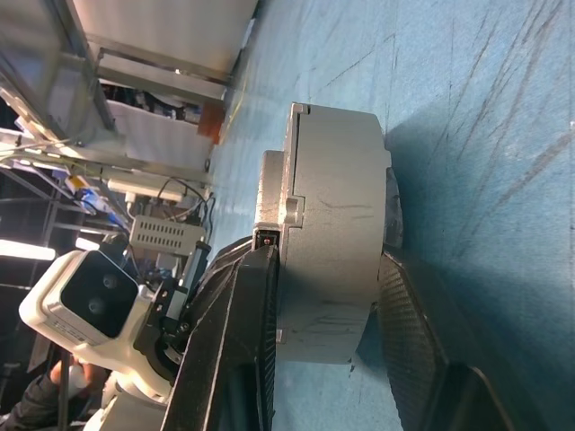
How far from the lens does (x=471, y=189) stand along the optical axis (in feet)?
0.312

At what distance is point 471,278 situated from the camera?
0.294 ft

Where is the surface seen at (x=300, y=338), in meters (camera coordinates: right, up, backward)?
(0.005, -0.035, -0.102)

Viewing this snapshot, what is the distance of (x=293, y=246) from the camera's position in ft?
0.292

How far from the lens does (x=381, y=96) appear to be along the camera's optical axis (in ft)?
0.507

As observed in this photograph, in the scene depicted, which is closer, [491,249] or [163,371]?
[491,249]

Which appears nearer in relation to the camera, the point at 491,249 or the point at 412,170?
the point at 491,249

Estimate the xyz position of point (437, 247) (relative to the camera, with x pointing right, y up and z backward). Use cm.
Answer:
(4.5, -0.9, -10.3)

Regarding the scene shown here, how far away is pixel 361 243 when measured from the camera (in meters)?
0.089

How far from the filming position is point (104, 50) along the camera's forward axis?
2.905 feet

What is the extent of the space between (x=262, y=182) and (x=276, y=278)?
3.8 centimetres

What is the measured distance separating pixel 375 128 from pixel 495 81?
3.2 centimetres

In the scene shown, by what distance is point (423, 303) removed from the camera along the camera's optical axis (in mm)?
67

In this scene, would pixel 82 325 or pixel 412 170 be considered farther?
pixel 82 325

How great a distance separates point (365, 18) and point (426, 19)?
6.4 centimetres

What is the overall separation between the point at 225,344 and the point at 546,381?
0.062 m

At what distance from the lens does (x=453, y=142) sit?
105 mm

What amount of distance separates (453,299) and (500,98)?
0.055m

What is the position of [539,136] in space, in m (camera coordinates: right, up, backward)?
(0.057, 0.018, -0.078)

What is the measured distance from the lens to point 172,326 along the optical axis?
19.0cm

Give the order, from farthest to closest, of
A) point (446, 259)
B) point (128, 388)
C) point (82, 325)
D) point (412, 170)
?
1. point (128, 388)
2. point (82, 325)
3. point (412, 170)
4. point (446, 259)

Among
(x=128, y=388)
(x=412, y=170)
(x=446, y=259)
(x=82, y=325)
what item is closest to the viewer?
(x=446, y=259)

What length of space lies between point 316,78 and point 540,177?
0.194m
